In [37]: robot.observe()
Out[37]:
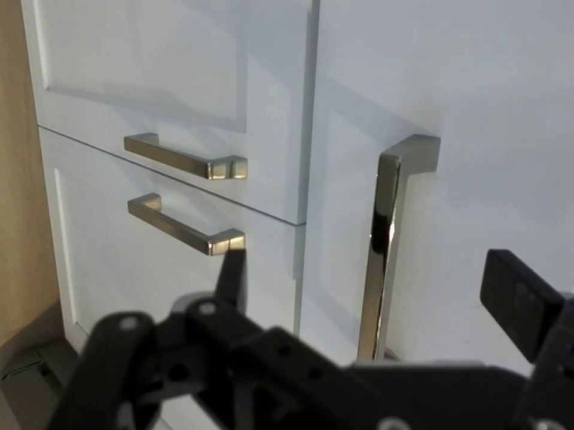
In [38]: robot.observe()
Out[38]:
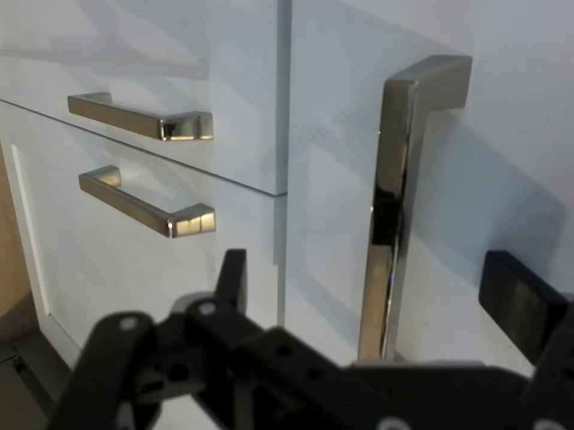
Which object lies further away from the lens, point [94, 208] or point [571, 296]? point [94, 208]
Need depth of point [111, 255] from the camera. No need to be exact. 0.43m
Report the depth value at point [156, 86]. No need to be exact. 0.29m
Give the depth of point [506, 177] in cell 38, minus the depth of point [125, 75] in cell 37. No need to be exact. -0.29m
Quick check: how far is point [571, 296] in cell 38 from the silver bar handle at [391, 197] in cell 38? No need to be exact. 0.07m
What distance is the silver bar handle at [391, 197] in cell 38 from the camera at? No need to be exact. 0.15m
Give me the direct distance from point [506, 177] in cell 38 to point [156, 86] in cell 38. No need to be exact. 0.22m
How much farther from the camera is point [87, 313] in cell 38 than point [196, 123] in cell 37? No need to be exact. 0.19m
